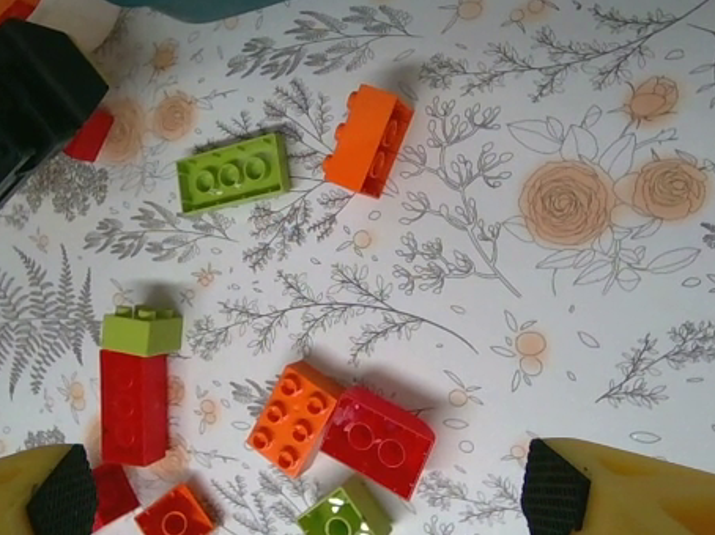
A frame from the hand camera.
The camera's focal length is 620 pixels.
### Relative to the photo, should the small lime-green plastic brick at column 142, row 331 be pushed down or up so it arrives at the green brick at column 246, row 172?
up

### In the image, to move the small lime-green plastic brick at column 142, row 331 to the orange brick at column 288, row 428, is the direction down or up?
down

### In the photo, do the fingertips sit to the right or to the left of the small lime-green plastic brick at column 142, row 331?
right

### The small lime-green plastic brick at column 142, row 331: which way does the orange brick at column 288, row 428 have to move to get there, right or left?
left

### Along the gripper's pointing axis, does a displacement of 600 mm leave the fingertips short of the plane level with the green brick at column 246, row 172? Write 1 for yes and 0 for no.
0

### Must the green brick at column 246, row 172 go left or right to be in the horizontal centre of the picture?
right

